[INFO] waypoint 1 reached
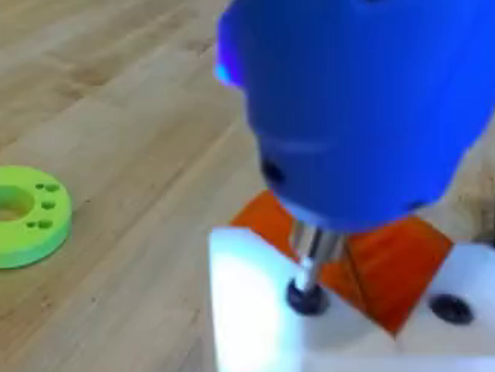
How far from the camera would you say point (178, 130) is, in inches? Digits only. 20.2
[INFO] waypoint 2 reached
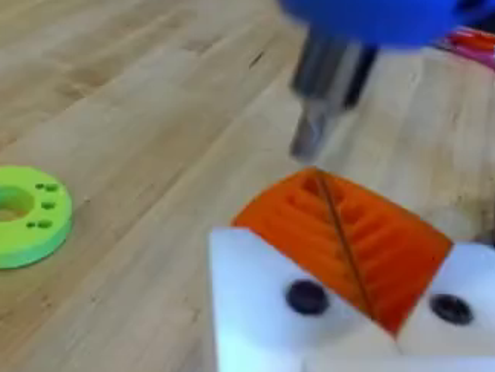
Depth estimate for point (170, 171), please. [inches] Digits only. 18.2
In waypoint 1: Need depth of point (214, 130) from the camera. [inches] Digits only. 20.6
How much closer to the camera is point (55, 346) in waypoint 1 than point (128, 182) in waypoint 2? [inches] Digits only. 5.0
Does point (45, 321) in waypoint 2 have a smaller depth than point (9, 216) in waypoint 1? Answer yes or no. Yes
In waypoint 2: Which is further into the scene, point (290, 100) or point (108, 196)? point (290, 100)
